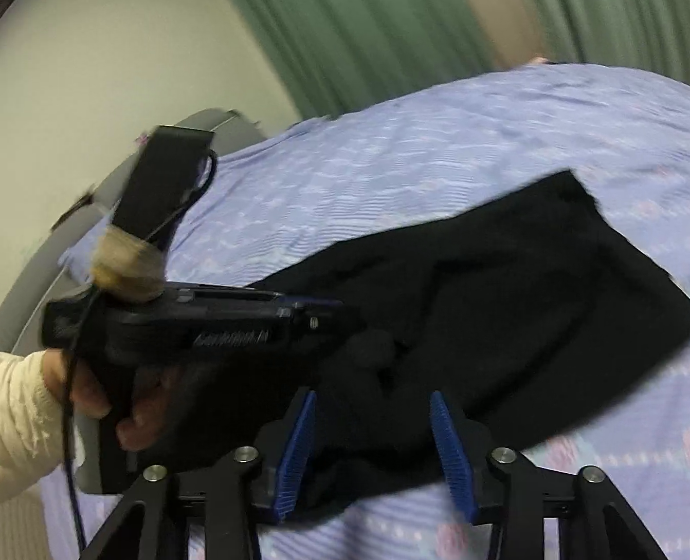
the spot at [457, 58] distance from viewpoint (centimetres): 142.3
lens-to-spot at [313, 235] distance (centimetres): 36.5
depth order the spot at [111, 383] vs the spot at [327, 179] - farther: spot at [327, 179]
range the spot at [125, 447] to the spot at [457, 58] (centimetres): 203.7
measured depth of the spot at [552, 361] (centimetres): 13.4
